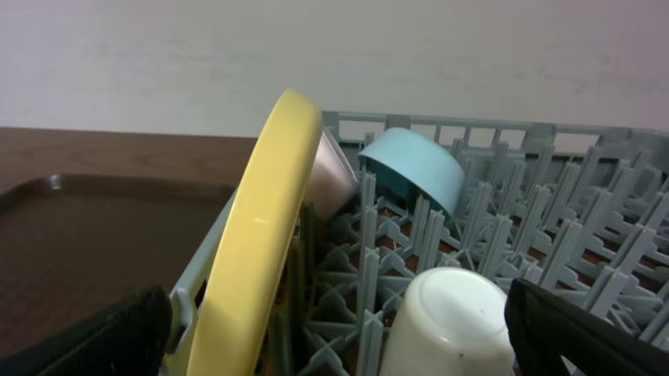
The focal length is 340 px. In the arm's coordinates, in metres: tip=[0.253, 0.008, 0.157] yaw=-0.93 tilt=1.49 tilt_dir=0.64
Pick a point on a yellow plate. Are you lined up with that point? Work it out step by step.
Yellow plate: pixel (249, 260)
Going straight down, the gripper lands: below the picture
Error right in the picture ~ -0.030 m
Error up in the picture ~ 0.033 m
Picture right, in the arm's axes = (cos(yaw), sin(yaw)) = (cos(-0.93), sin(-0.93)) = (0.598, -0.802)
Picture up, in the arm's axes = (-sin(yaw), cos(yaw)) = (0.802, 0.598)
Move = error right * picture right + error up * picture up = -0.030 * (0.598, -0.802) + 0.033 * (0.802, 0.598) = (0.009, 0.044) m
Goal = tip + move = (0.253, 0.008) + (0.009, 0.044) = (0.262, 0.052) m
Distance to move = sqrt(0.009**2 + 0.044**2) = 0.045 m
Lined up (within 0.02 m)? 0.045 >= 0.02, so no
